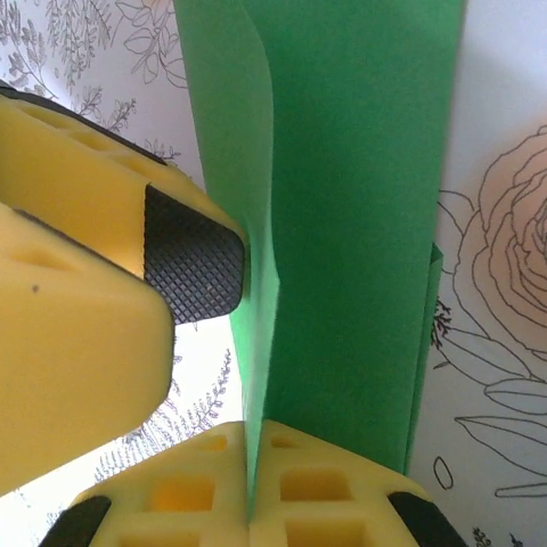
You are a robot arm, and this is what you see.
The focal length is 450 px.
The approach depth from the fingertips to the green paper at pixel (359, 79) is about 2 cm.
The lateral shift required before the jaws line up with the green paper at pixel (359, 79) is 2 cm to the right.
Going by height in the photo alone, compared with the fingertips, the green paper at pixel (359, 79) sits higher.
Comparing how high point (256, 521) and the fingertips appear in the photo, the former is lower.
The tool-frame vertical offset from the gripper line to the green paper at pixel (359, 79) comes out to 7 cm up.
